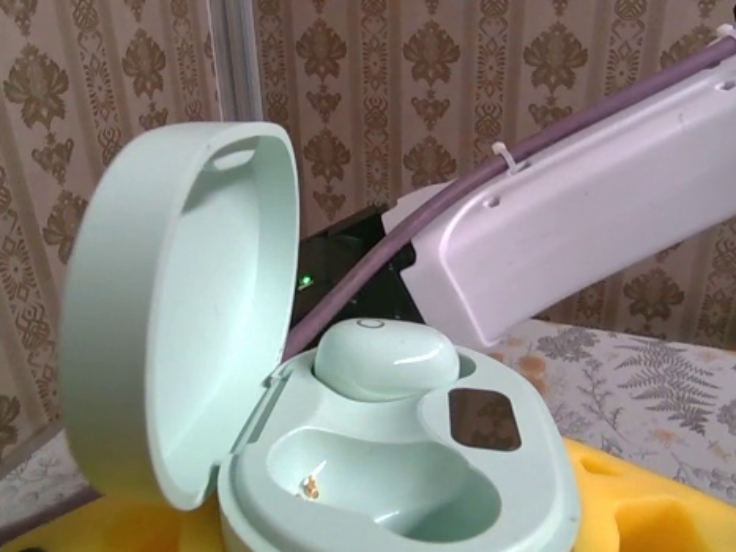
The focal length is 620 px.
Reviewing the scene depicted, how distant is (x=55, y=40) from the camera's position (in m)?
0.555

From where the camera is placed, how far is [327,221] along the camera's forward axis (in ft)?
2.803

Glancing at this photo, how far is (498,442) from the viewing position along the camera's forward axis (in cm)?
7.7

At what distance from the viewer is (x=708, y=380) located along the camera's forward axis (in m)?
0.610

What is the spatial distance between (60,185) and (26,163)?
0.044 m

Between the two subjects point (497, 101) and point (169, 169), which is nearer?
point (169, 169)

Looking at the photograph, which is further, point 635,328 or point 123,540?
point 635,328

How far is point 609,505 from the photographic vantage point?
76 millimetres

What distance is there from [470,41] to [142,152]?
67.1 cm

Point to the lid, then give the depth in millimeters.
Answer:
[175,314], 87 millimeters

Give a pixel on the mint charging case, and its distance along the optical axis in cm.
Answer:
(396,486), 7.7 cm

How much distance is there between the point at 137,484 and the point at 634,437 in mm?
557

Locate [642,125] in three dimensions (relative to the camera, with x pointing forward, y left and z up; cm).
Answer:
(21.8, -10.0, 5.5)

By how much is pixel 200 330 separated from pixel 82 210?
587 mm

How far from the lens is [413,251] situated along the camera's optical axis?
224mm

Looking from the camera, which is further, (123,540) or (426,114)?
(426,114)

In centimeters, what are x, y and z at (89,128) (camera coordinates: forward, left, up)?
(60.6, 27.5, 14.6)

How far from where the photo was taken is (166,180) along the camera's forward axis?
6.7cm

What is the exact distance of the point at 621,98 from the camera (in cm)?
22.9
